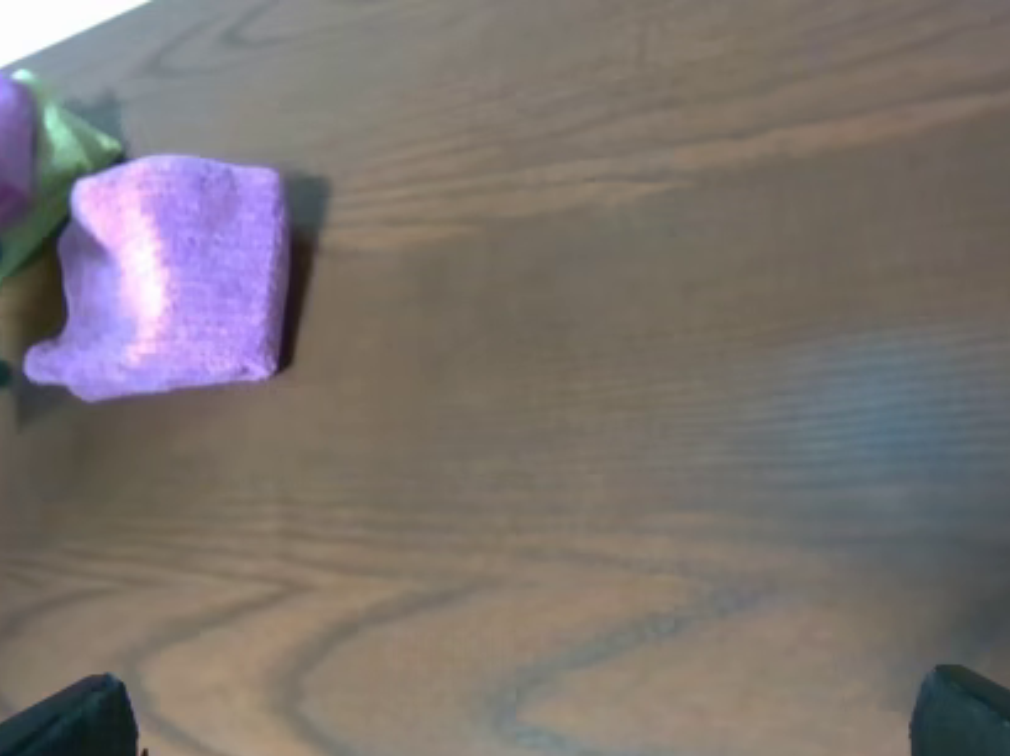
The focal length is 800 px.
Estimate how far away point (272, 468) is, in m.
0.380
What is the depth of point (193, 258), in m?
0.404
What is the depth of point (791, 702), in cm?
24.4
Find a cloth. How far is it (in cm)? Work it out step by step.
Pixel: (174, 243)
Endpoints: (149, 390), (171, 156)
Size in pixels = sqrt((171 - 149)**2 + (390 - 156)**2) = 235 px
Real size ~ 12.1 cm
Distance = focal length * real size / size in pixels = 800 * 12.1 / 235 = 41.2 cm
